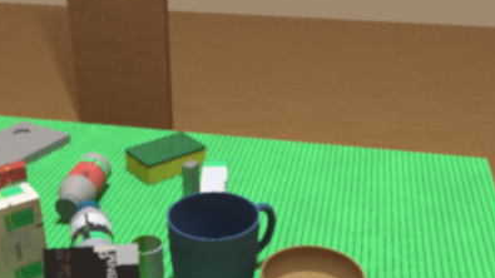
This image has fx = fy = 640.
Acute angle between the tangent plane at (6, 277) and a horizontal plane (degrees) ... 90
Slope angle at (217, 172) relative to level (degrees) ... 0
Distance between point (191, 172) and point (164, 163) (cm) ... 7.8
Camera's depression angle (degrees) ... 25
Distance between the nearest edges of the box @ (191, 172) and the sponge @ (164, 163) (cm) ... 5.3
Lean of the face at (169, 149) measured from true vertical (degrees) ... 89
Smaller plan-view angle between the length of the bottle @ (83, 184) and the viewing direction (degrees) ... 6
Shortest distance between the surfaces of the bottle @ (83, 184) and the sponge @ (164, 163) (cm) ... 3.7
